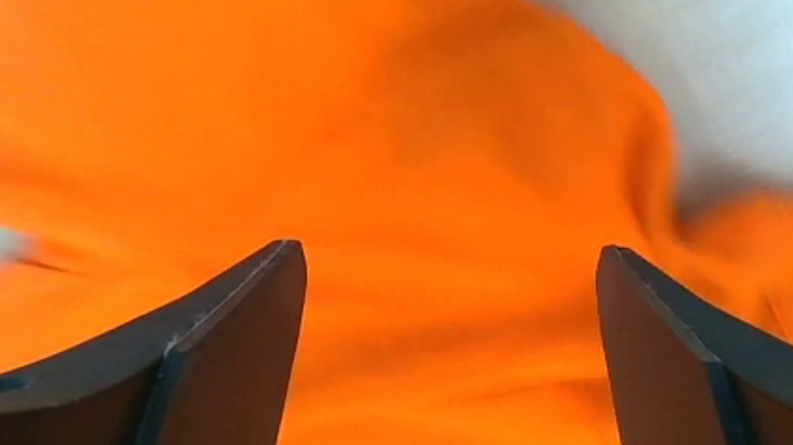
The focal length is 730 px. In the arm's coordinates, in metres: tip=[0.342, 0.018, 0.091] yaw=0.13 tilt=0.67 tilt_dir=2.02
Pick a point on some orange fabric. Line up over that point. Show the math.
Orange fabric: pixel (215, 56)
Going straight down, the gripper lands at: (511, 173)
Gap right in the image ≈ -0.101 m
Gap up in the image ≈ 0.032 m
Image right, in the arm's axes = (cos(yaw), sin(yaw)) = (cos(0.13), sin(0.13)) = (0.992, 0.130)
Image up, in the arm's axes = (-sin(yaw), cos(yaw)) = (-0.130, 0.992)
Move = gap right × image right + gap up × image up = -0.101 × (0.992, 0.130) + 0.032 × (-0.130, 0.992) = (-0.104, 0.019) m
Goal = tip + move = (0.342, 0.018) + (-0.104, 0.019) = (0.238, 0.037) m
Distance to move = √((-0.104)² + 0.019²) = 0.106 m
Lined up before moving (within 0.02 m)? 0.106 ≥ 0.02, so no
